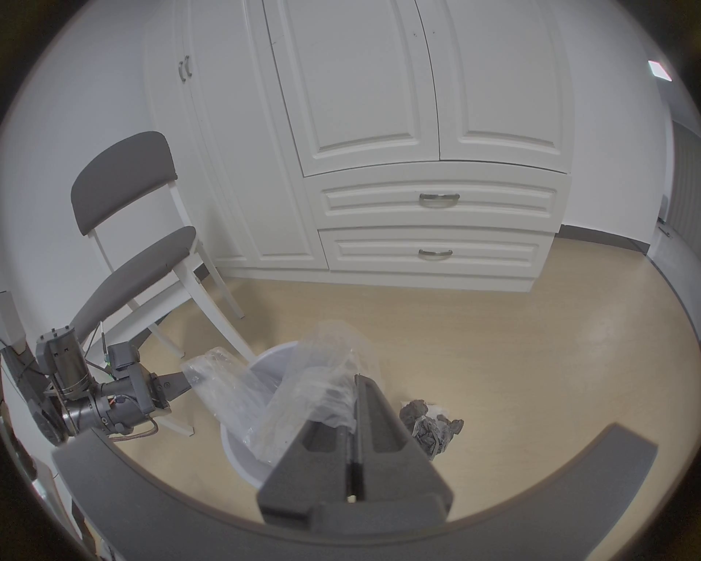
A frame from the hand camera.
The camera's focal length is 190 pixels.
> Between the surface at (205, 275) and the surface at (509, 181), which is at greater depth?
surface at (205, 275)
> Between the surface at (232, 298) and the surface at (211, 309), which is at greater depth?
surface at (232, 298)
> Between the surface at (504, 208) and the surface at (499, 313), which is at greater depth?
surface at (499, 313)
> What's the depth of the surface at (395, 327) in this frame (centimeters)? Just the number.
58.9
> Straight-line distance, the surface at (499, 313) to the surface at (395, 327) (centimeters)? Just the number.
36.4
